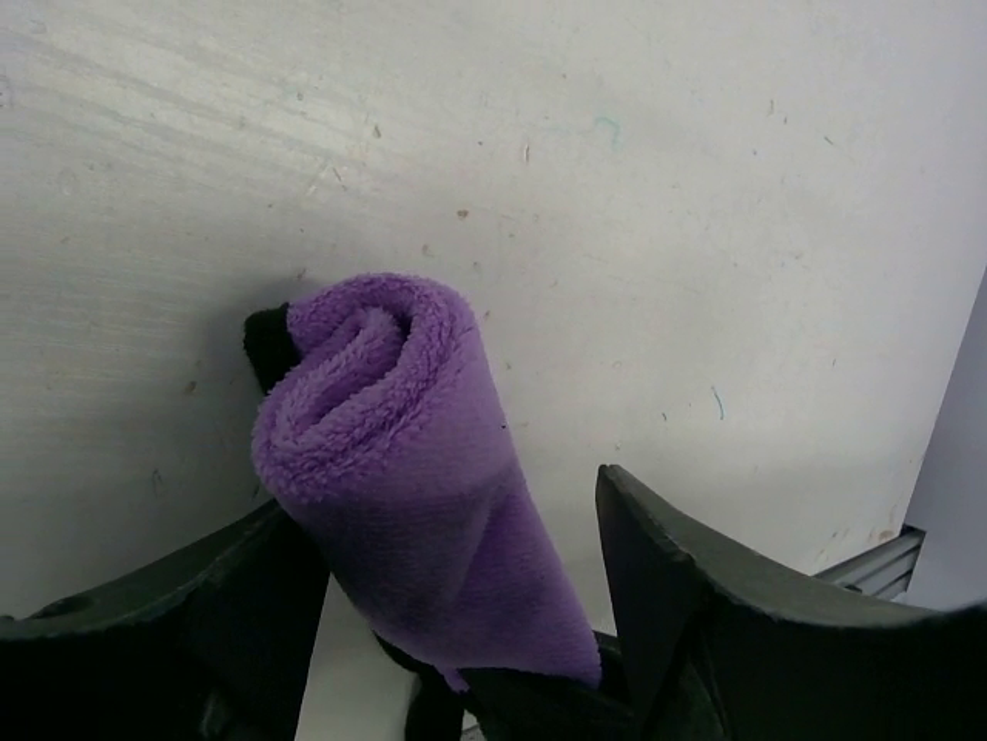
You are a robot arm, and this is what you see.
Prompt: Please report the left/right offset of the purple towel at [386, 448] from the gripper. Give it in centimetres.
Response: left by 1.1 centimetres

